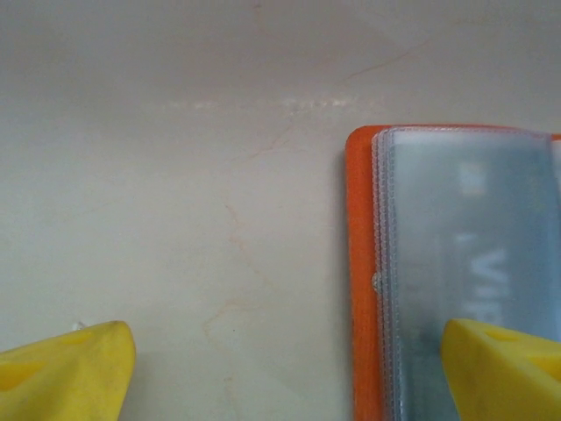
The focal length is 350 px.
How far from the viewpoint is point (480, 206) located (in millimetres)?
107

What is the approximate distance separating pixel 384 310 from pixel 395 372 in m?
0.02

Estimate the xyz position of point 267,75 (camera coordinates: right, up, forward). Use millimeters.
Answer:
(-5, 49, 126)

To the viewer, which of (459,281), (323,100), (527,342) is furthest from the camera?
(323,100)

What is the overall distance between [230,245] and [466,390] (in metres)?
0.08

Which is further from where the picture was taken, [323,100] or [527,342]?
[323,100]

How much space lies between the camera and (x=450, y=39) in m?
0.13

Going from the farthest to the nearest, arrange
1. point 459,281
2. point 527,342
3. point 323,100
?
point 323,100
point 459,281
point 527,342

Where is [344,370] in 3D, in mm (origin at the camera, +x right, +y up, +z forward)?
(20, -51, 109)

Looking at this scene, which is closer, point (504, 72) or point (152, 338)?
point (152, 338)

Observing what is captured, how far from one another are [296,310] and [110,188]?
0.244ft

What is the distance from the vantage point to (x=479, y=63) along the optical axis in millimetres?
130

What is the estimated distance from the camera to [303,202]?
118 mm

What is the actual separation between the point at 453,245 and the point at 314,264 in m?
0.04

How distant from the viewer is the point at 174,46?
0.13m

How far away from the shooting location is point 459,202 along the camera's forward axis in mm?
107

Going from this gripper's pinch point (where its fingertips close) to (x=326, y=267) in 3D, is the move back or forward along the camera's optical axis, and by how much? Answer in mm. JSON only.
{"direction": "forward", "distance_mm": 21}

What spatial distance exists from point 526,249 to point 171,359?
4.55 inches

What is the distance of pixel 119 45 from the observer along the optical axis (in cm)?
12.5

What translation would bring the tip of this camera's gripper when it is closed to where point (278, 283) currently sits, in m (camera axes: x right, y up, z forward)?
(-0.002, 0.011, 0.019)

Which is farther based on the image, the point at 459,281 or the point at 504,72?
the point at 504,72

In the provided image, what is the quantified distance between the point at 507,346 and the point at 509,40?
0.391 ft

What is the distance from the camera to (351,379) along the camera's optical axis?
0.355ft

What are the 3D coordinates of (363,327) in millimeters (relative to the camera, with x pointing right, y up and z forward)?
(26, -37, 107)

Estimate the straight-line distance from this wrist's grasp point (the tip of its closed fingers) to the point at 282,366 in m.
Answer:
0.02

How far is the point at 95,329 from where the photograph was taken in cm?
8.6

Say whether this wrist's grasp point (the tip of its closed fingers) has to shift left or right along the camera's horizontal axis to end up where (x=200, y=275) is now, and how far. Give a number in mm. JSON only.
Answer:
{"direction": "left", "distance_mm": 28}
